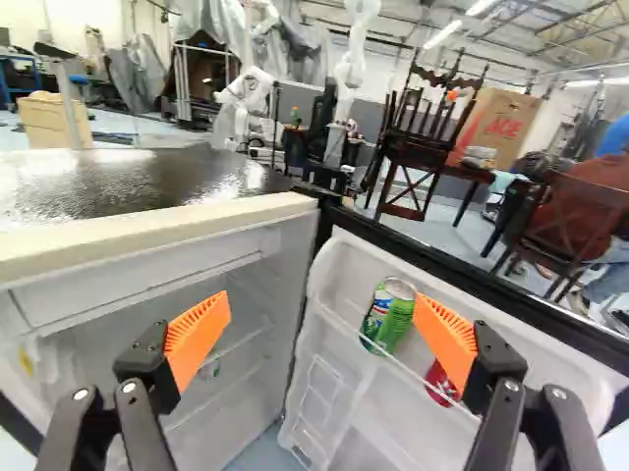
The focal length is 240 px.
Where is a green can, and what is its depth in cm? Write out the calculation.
Pixel: (387, 319)
Edge pixels: (377, 345), (402, 281)
Apparent span = sqrt((402 - 377)^2 + (345 - 281)^2) = 69 px
Real span ≈ 10.1 cm
Distance from the camera = focal length * real span / apparent span = 240 * 10.1 / 69 = 35.1 cm
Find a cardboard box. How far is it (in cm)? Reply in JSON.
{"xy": [503, 115], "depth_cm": 197.0}
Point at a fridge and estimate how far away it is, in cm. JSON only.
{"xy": [298, 262], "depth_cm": 51.0}
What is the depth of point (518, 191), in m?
1.973
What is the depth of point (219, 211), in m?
0.309
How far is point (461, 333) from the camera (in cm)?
13.3
